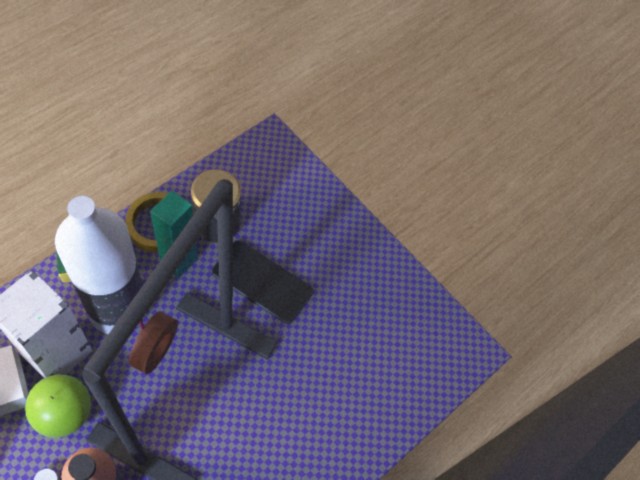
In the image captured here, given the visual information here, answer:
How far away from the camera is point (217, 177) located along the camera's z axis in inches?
44.45

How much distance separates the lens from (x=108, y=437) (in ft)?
3.41

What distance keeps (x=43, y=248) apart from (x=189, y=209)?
111.4cm

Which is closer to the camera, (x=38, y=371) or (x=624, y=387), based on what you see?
(x=624, y=387)

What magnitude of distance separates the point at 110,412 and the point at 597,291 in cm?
167.4

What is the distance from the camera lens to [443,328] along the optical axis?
117.7 centimetres

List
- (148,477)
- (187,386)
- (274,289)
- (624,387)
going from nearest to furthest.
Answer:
(624,387)
(148,477)
(187,386)
(274,289)

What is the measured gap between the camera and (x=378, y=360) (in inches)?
44.96

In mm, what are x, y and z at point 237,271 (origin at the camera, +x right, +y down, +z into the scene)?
(-129, 49, 1174)

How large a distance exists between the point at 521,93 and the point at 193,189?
5.195 feet

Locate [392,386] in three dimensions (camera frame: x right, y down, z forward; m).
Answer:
(0.109, 0.219, 1.126)

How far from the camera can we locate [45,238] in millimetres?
2008

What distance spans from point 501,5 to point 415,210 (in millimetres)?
890

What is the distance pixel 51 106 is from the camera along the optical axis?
2.20 m

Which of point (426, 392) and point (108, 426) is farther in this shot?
point (426, 392)

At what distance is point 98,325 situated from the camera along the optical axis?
3.586 feet

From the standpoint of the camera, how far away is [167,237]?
3.458 ft
